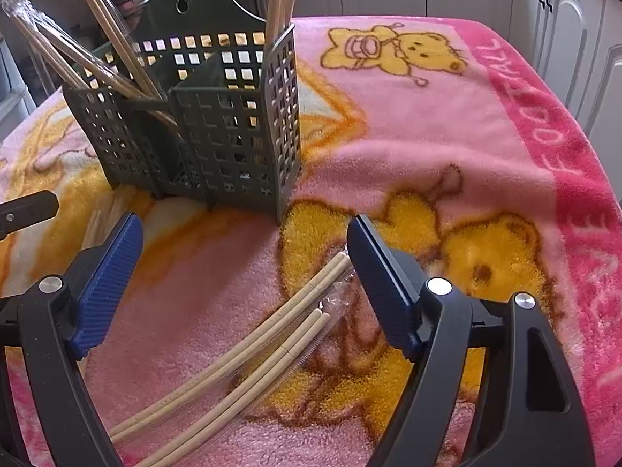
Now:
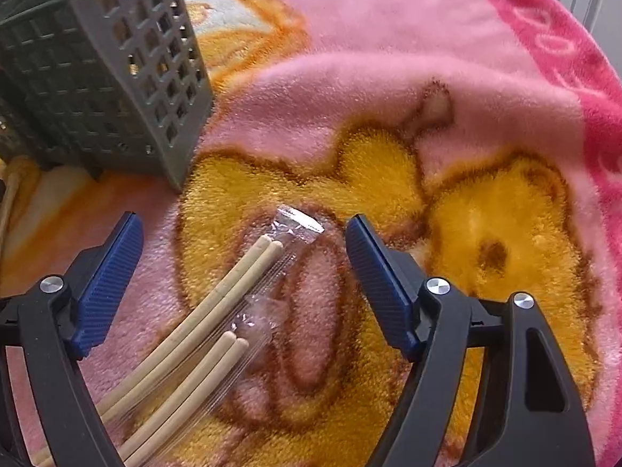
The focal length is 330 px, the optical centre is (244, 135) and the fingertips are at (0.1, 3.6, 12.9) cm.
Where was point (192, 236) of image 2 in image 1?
[291, 252]
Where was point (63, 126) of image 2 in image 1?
[201, 167]
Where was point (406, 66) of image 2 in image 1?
[434, 153]
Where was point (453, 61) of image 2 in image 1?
[466, 151]
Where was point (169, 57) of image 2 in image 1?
[288, 132]
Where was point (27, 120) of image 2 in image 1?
[160, 157]
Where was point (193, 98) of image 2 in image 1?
[293, 162]
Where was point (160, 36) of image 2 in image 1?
[287, 118]
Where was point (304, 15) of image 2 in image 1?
[364, 110]
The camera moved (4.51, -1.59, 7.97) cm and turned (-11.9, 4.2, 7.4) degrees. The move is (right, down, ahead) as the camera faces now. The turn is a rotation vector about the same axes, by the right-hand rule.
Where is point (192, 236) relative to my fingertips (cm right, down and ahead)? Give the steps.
In image 1: (291, 252)
Lens distortion: too large to triangulate
Depth ≈ 14.2 cm
Right of the camera ≈ -2.3 cm
Down from the camera ≈ 4.5 cm
Offset = (right, down, depth) − fingertips = (-2.3, 4.5, 14.2) − (0.1, 3.6, 12.9) = (-2.4, 0.9, 1.3) cm
Is that point where the fingertips would close? maybe
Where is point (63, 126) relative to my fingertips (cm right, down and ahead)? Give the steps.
In image 1: (201, 167)
Lens distortion: too large to triangulate
Depth ≈ 15.0 cm
Right of the camera ≈ -9.2 cm
Down from the camera ≈ -0.4 cm
Offset = (right, down, depth) − fingertips = (-9.2, -0.4, 15.0) − (0.1, 3.6, 12.9) = (-9.3, -4.0, 2.1) cm
Is that point where the fingertips would close? no
